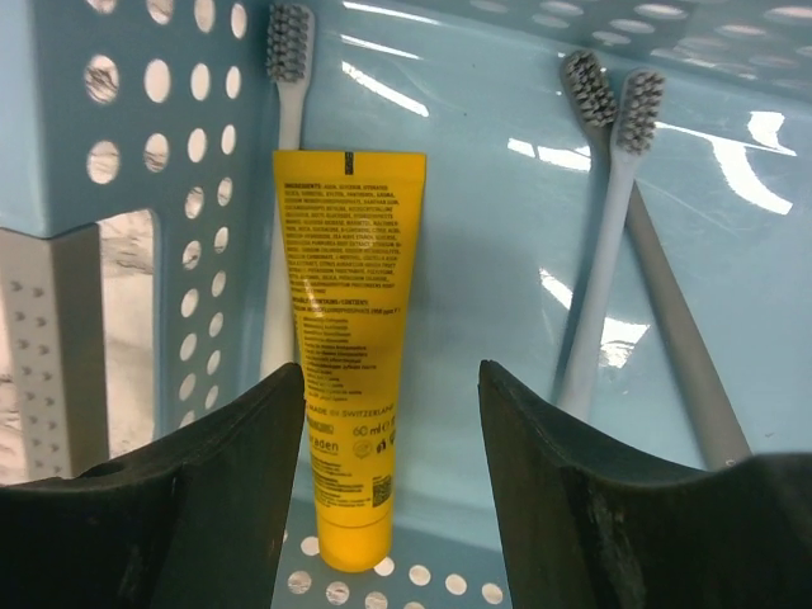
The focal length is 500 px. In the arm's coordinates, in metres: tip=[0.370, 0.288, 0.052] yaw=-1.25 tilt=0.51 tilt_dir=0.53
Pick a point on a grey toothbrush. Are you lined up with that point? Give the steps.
Grey toothbrush: pixel (717, 430)
Spot straight below the gripper: (397, 353)
Error right in the image ≈ 0.108 m
Error up in the image ≈ -0.030 m
Image right, in the arm's axes = (cos(yaw), sin(yaw)) = (cos(-1.25), sin(-1.25)) = (0.315, -0.949)
Image up, in the arm's axes = (-sin(yaw), cos(yaw)) = (0.949, 0.315)
Move = error right * image right + error up * image up = 0.108 * (0.315, -0.949) + (-0.030) * (0.949, 0.315) = (0.006, -0.112) m
Target = tip + move = (0.370, 0.288) + (0.006, -0.112) = (0.376, 0.176) m
Distance to move = sqrt(0.006^2 + (-0.112)^2) = 0.112 m
Lined up (within 0.02 m)? 0.112 >= 0.02, so no
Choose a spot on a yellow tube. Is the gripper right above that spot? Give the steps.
Yellow tube: pixel (348, 203)
Spot straight below the gripper: (397, 353)
Error right in the image ≈ -0.015 m
Error up in the image ≈ 0.047 m
Image right, in the arm's axes = (cos(yaw), sin(yaw)) = (cos(-1.25), sin(-1.25)) = (0.315, -0.949)
Image up, in the arm's axes = (-sin(yaw), cos(yaw)) = (0.949, 0.315)
Move = error right * image right + error up * image up = -0.015 * (0.315, -0.949) + 0.047 * (0.949, 0.315) = (0.040, 0.029) m
Target = tip + move = (0.370, 0.288) + (0.040, 0.029) = (0.410, 0.317) m
Distance to move = sqrt(0.040^2 + 0.029^2) = 0.049 m
Lined up (within 0.02 m)? 0.049 >= 0.02, so no
